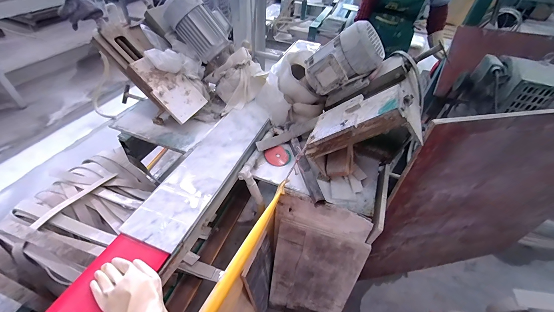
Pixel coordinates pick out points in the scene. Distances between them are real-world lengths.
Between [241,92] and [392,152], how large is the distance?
612 millimetres

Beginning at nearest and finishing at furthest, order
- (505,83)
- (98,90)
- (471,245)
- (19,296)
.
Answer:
(19,296)
(505,83)
(471,245)
(98,90)

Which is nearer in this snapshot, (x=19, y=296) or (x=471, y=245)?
(x=19, y=296)

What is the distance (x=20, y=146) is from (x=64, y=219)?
3.549 feet

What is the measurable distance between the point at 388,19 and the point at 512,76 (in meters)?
1.008

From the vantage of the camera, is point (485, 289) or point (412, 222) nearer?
point (412, 222)

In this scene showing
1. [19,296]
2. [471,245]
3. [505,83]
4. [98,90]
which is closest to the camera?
[19,296]

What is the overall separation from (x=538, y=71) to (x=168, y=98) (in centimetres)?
124.8

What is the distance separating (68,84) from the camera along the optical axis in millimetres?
1856

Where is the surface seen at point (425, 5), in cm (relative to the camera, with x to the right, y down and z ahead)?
(96.1, -97.3, 153.5)

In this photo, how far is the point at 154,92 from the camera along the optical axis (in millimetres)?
792

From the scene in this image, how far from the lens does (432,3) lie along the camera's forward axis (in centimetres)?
153.0

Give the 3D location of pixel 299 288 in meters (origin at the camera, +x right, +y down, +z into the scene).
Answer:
(0.091, 0.545, 0.973)

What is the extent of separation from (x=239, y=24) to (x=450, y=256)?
1.846 meters

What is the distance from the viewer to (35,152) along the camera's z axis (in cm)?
142.0

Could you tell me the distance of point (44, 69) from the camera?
1.847 meters

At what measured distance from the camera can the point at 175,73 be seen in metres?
0.885

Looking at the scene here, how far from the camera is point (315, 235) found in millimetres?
804

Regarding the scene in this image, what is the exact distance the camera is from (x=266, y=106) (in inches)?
37.00

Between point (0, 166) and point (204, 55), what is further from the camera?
point (0, 166)

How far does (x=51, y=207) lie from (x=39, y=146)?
3.326 feet

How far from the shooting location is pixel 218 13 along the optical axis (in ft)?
3.113

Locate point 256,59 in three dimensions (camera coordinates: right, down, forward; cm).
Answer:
(-15.8, -73.4, 181.3)
